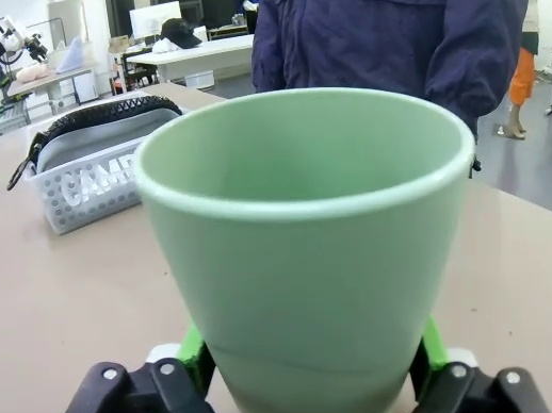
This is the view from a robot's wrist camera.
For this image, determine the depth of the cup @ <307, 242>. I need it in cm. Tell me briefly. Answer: From the viewpoint of this photo, the cup @ <307, 242> is 6.3 cm away.
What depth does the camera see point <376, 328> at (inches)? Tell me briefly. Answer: Along the camera's viewing axis, point <376, 328> is 3.1 in out.
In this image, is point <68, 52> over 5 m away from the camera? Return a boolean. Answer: false
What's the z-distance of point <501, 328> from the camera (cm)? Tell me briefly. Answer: Point <501, 328> sits 21.4 cm from the camera.
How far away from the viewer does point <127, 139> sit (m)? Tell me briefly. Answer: Point <127, 139> is at a depth of 0.424 m.
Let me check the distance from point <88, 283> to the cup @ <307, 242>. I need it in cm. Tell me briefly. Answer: Point <88, 283> and the cup @ <307, 242> sit about 29.9 cm from each other.
